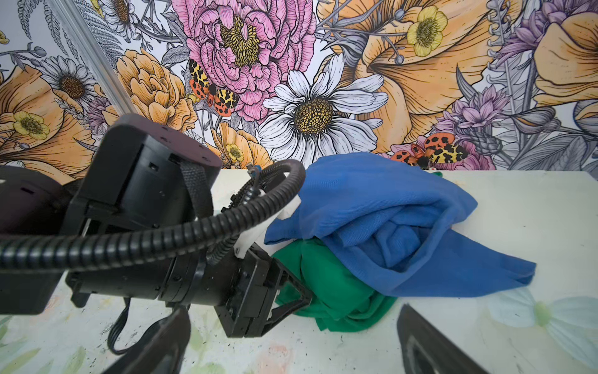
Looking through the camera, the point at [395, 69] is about 41.5 cm away.
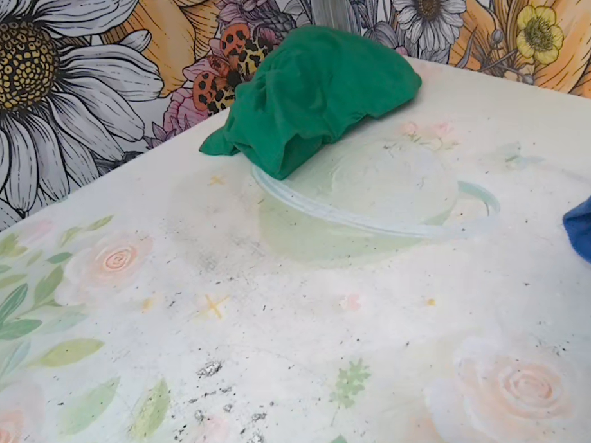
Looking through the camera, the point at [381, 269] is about 34.0 cm away.
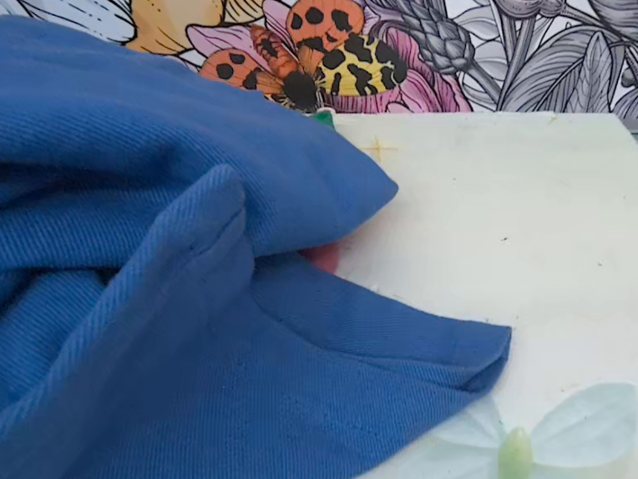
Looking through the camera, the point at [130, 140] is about 18.9 cm away.
